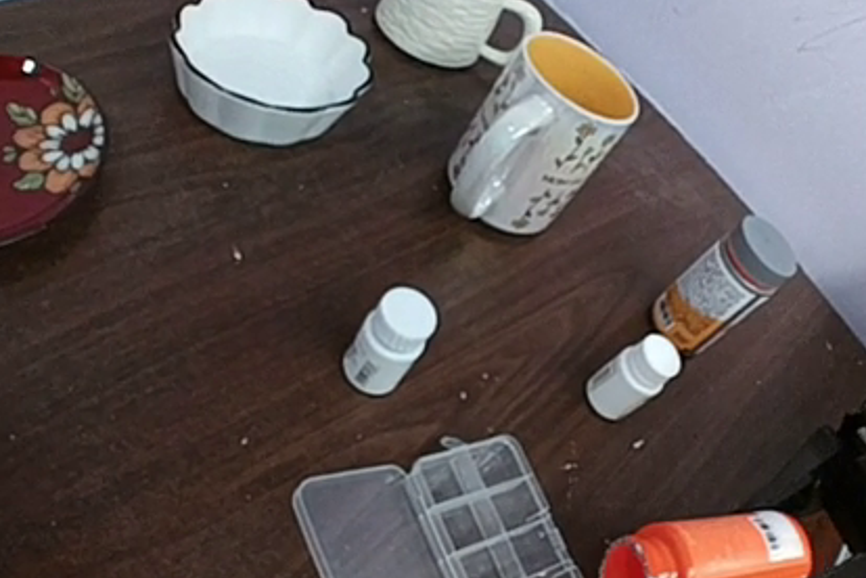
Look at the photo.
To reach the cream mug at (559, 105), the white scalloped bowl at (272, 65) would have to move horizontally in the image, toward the right.
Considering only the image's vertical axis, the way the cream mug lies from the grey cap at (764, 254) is up.
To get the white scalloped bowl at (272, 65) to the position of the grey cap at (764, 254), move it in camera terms 13 inches right, 6 inches down and 1 inch back.
